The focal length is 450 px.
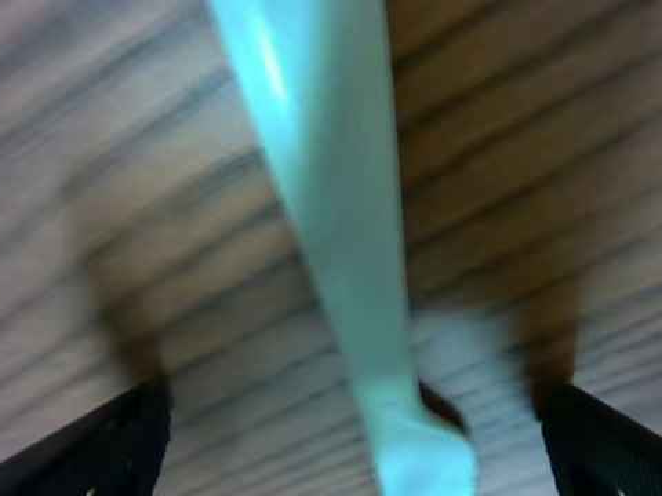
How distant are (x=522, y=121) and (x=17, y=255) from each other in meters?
0.091

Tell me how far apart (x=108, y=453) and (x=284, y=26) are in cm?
7.3

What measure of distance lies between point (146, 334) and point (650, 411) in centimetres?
10.7

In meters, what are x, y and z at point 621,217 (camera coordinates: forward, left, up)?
(0.074, -0.050, 0.005)

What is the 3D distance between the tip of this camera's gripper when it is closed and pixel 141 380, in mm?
45

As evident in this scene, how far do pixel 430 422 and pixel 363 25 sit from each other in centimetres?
7.8

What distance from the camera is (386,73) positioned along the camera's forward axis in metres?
0.065

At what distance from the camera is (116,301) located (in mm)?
88

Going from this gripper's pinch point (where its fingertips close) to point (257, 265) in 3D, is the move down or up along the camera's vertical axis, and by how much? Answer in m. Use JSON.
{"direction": "up", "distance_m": 0.031}

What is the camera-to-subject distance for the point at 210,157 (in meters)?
0.074

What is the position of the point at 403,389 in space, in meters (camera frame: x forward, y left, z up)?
(0.092, -0.015, -0.029)

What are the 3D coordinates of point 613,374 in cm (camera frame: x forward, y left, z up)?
(8.9, -5.8, -2.6)

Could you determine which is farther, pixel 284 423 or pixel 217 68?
pixel 284 423

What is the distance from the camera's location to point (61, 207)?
7.9 centimetres

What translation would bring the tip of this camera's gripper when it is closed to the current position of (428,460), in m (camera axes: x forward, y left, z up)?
(0.004, -0.018, -0.013)

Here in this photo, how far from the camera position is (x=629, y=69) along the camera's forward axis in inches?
2.50

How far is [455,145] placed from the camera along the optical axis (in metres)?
0.070

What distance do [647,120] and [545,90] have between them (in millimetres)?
17

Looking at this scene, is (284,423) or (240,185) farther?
(284,423)

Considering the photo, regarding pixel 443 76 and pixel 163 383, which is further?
pixel 163 383

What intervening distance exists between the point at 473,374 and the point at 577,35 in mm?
64

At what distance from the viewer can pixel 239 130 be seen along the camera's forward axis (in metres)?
0.071

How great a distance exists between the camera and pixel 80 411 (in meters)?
0.102

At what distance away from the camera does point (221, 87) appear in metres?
0.068

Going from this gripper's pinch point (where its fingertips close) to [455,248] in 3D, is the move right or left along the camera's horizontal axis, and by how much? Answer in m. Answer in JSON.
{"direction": "right", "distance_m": 0.018}
